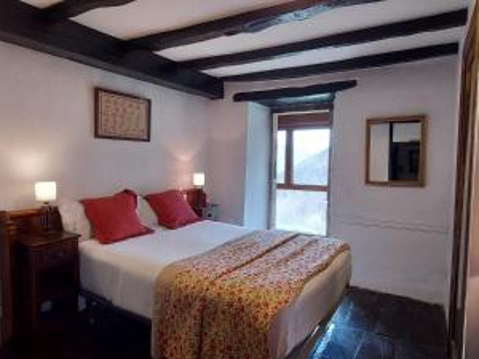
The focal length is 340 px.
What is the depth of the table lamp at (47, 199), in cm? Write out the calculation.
Edge pixels: (48, 181), (48, 228)
True size ≈ 35.2 cm
Apparent size = 228 - 181 = 47 px
Distance from the camera = focal length * true size / apparent size = 340 * 35.2 / 47 = 254.6 cm
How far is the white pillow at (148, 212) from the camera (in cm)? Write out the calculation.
Edge pixels: (138, 197), (158, 230)
True size ≈ 39.4 cm
Apparent size = sqrt((158 - 138)^2 + (230 - 197)^2) = 39 px
Distance from the camera = focal length * true size / apparent size = 340 * 39.4 / 39 = 343.5 cm
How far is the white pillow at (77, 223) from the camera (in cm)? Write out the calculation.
Edge pixels: (70, 199), (81, 241)
True size ≈ 35.6 cm
Apparent size = sqrt((81 - 70)^2 + (241 - 199)^2) = 43 px
Distance from the camera = focal length * true size / apparent size = 340 * 35.6 / 43 = 281.5 cm
